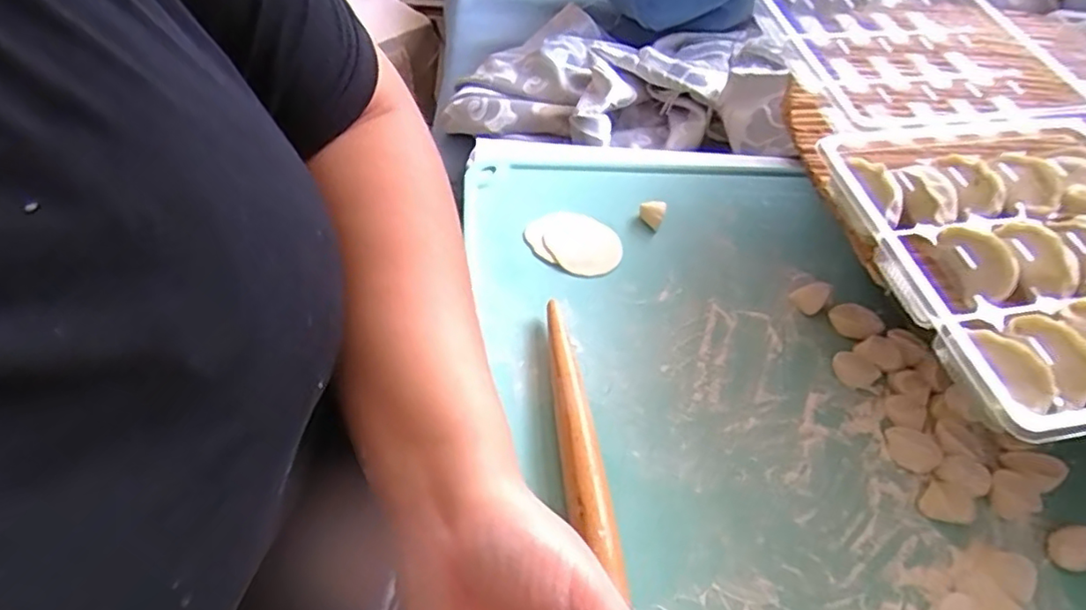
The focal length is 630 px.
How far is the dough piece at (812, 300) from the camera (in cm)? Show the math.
Edge pixels: (792, 304), (831, 284)
Physical span ≈ 3.4 cm
Span in pixels = √((831 - 792)² + (304 - 284)²) = 44 px
Distance from the camera = focal length · physical span / span in pixels = 630 · 3.4 / 44 = 48.7 cm
